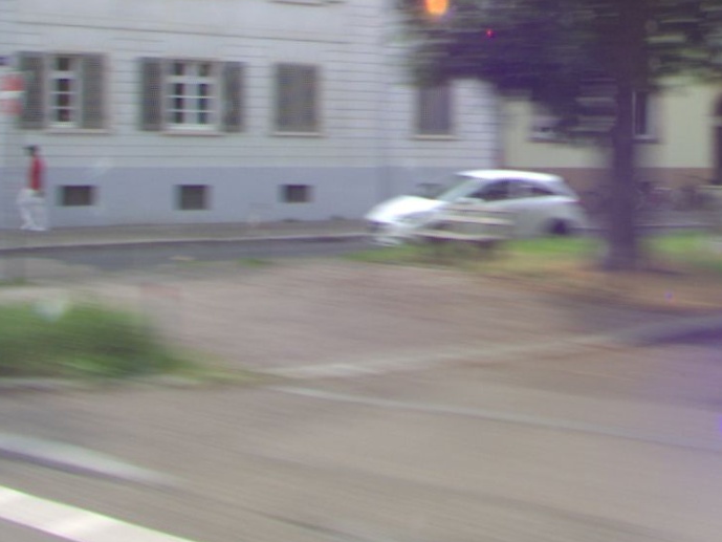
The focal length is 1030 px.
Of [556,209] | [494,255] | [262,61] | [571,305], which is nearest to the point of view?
[571,305]

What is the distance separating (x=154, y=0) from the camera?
2562 centimetres

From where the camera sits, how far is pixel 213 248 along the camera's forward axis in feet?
65.0

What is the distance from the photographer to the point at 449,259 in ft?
49.1

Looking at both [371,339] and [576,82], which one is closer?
[371,339]

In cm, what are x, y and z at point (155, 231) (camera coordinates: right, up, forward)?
(-438, 90, 2399)

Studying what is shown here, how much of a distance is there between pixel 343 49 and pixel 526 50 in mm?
16182

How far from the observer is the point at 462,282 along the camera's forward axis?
41.1ft

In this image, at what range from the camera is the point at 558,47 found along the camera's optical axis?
38.0ft

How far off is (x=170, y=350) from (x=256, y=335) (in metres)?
1.32

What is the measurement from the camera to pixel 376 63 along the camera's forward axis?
90.4 ft

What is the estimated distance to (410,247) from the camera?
16.5 metres

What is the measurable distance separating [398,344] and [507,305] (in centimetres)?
201

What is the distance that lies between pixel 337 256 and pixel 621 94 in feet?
21.9

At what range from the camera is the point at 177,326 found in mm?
10261

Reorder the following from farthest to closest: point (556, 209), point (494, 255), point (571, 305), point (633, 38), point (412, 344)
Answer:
point (556, 209) > point (494, 255) > point (633, 38) > point (571, 305) > point (412, 344)

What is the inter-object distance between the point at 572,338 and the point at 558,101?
359cm

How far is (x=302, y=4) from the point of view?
1056 inches

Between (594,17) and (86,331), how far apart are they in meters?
6.22

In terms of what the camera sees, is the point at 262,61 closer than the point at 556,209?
No

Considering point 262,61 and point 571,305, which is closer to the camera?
point 571,305

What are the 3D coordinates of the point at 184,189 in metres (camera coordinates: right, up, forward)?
(-4.22, 1.98, 26.66)

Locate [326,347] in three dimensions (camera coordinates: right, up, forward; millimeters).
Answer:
(-271, -623, 9285)
